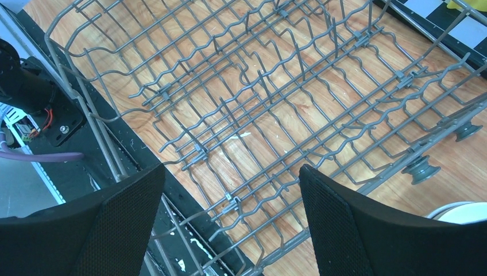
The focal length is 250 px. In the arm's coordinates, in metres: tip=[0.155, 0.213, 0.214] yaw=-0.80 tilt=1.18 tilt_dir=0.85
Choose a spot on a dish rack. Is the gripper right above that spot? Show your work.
Dish rack: pixel (310, 34)
Going straight down, the gripper lands at: (263, 194)
Offset right in the picture ≈ 0.077 m
Offset up in the picture ≈ 0.225 m
Picture right, in the arm's axes = (cos(yaw), sin(yaw)) = (cos(-0.80), sin(-0.80)) = (0.697, -0.717)
Picture up, in the arm's axes = (-sin(yaw), cos(yaw)) = (0.717, 0.697)
Move = offset right · picture right + offset up · picture up = 0.077 · (0.697, -0.717) + 0.225 · (0.717, 0.697) = (0.215, 0.102) m
Goal = tip + move = (0.155, 0.213) + (0.215, 0.102) = (0.370, 0.315) m
Length of the move = √(0.215² + 0.102²) = 0.238 m
Lined up (within 0.02 m)? 0.238 ≥ 0.02, so no
